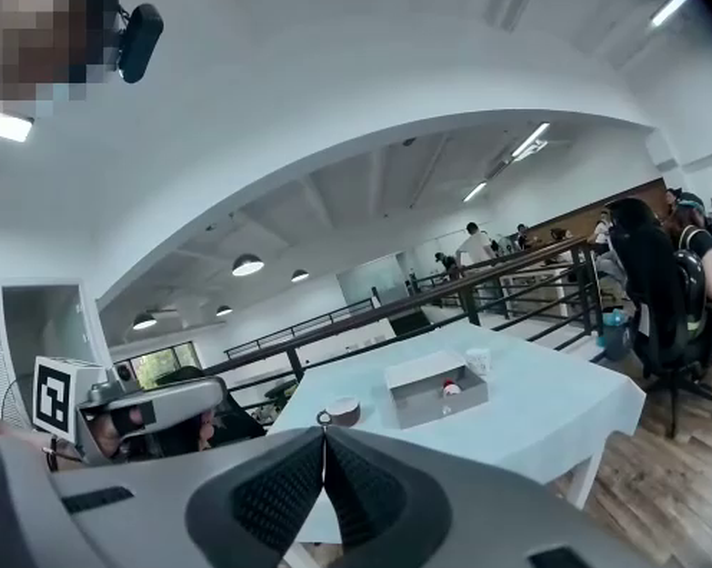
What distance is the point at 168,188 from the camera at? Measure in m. Approx. 1.49 m
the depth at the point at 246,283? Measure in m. Approx. 6.67 m
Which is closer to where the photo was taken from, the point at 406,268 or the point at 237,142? The point at 237,142
